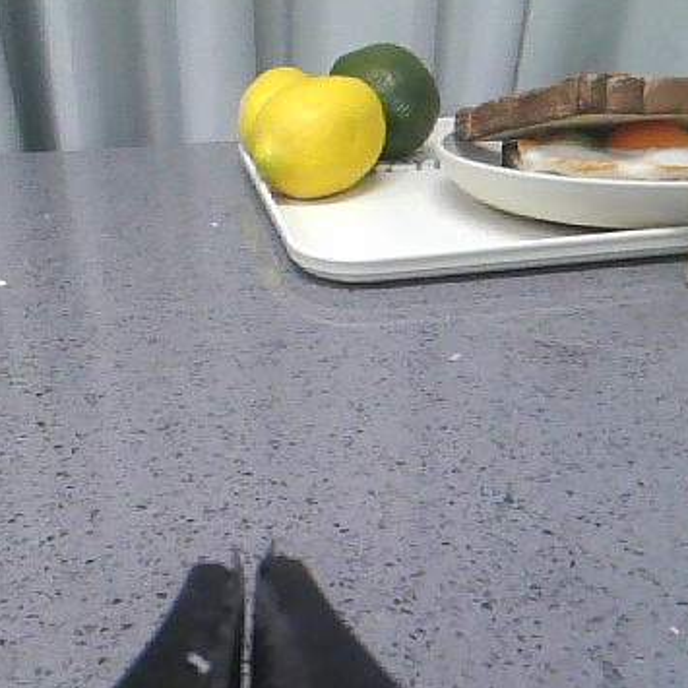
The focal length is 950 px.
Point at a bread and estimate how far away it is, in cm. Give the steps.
Pixel: (592, 99)
Edge pixels: (613, 75), (615, 123)
Apparent size = √((615 - 613)² + (123 - 75)²) = 48 px
Actual size ≈ 2.2 cm
Depth = focal length · actual size / apparent size = 950 · 2.2 / 48 = 43.5 cm
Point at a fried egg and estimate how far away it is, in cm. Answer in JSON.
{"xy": [642, 148], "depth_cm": 47.4}
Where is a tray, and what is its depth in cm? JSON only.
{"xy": [402, 225], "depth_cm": 48.2}
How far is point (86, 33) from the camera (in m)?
0.665
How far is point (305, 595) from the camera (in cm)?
10.3
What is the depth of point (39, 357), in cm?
36.2
